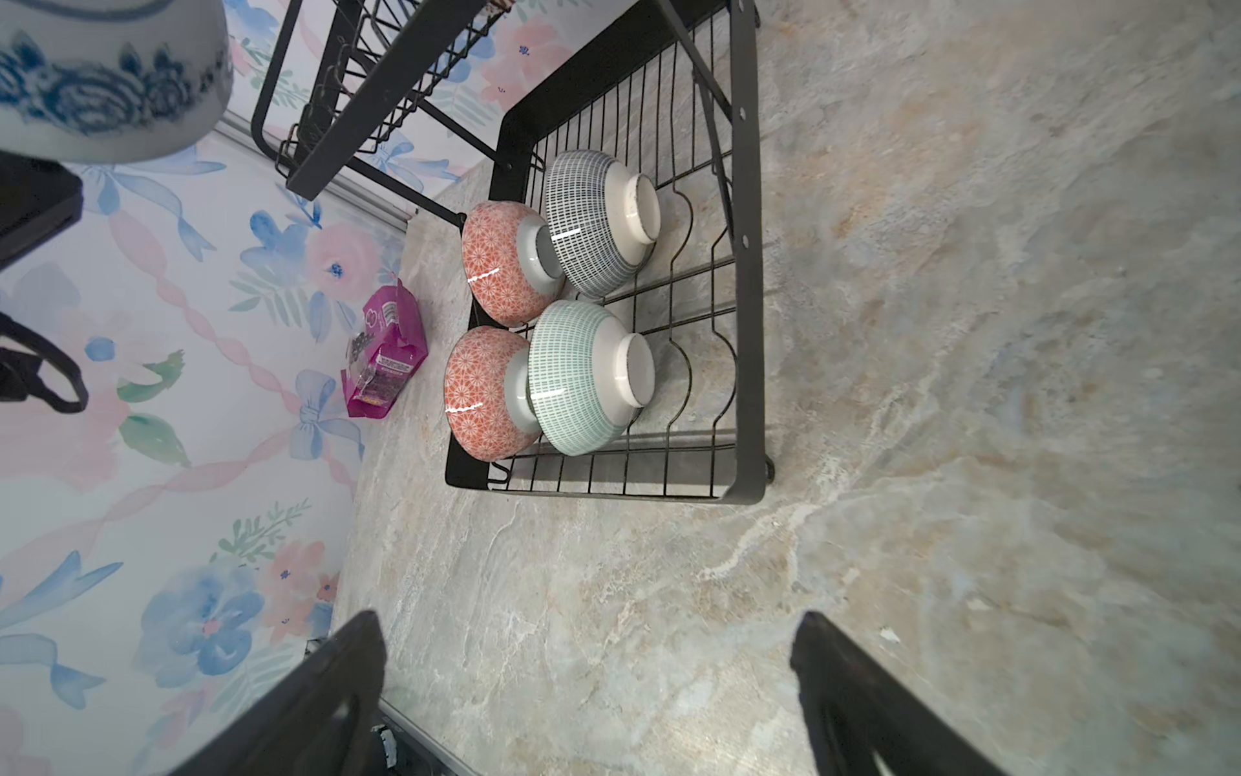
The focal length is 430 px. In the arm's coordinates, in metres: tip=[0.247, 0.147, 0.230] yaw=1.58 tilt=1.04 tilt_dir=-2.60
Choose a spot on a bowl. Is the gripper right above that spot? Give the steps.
Bowl: pixel (592, 365)
Spot straight below the gripper: (845, 599)
Offset right in the picture ~ -0.108 m
Offset up in the picture ~ 0.135 m
Picture right, in the arm's axes = (cos(yaw), sin(yaw)) = (cos(1.58), sin(1.58)) = (-0.009, 1.000)
Picture up, in the arm's axes = (-sin(yaw), cos(yaw)) = (-1.000, -0.009)
Move = offset right * picture right + offset up * picture up = -0.108 * (-0.009, 1.000) + 0.135 * (-1.000, -0.009) = (-0.134, -0.109) m
Goal = tip + move = (0.247, 0.147) + (-0.134, -0.109) = (0.113, 0.038) m
Distance to move = sqrt((-0.134)**2 + (-0.109)**2) = 0.173 m
Lined up (within 0.02 m)? 0.173 >= 0.02, so no
